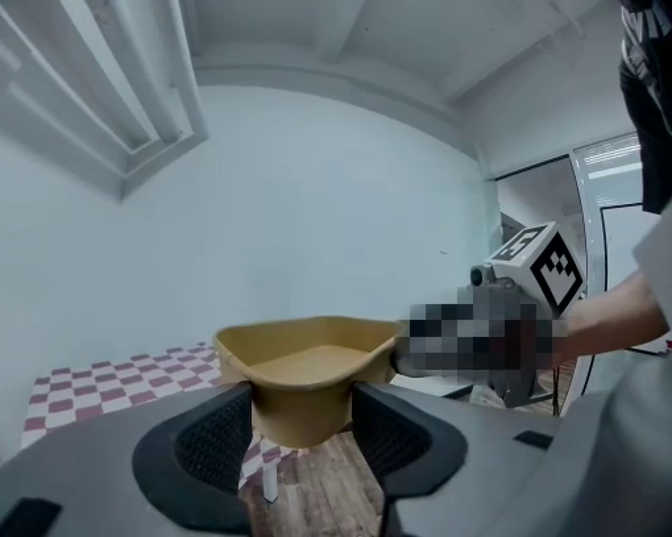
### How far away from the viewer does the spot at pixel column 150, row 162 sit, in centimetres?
around 86.2cm

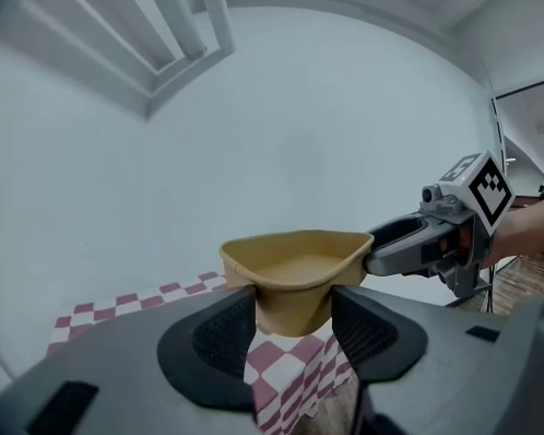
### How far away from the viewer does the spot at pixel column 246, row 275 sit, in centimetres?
around 11.4cm

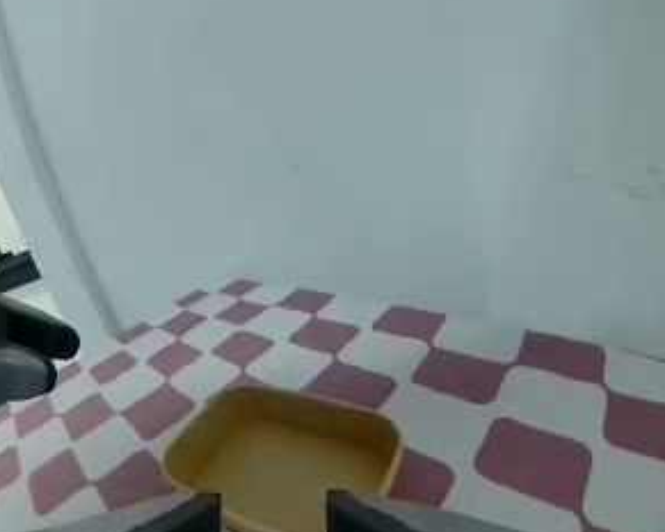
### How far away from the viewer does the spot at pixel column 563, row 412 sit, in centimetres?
around 25.6cm

